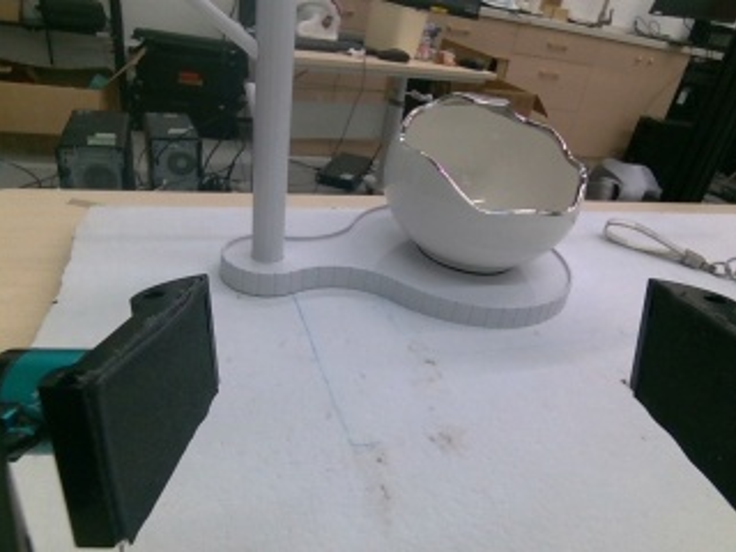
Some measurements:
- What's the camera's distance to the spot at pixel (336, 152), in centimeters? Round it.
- Maybe 266 cm.
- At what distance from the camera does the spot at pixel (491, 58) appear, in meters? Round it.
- It's about 2.49 m away.
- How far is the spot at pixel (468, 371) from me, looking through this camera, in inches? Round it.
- Maybe 11 in.
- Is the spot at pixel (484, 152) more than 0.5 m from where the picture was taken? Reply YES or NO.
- NO
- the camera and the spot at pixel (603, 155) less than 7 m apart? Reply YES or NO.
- YES
